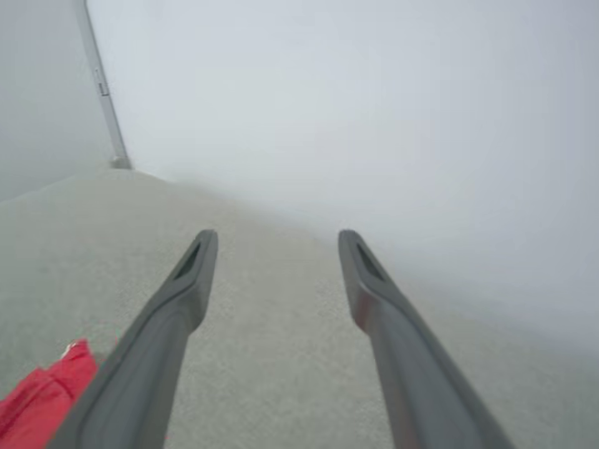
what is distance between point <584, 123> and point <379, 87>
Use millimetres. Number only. 244
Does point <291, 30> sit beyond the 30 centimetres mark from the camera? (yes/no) Yes
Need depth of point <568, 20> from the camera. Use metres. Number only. 0.328
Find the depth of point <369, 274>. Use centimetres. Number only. 8.8
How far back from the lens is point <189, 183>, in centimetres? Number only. 82.2
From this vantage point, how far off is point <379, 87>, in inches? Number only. 17.9
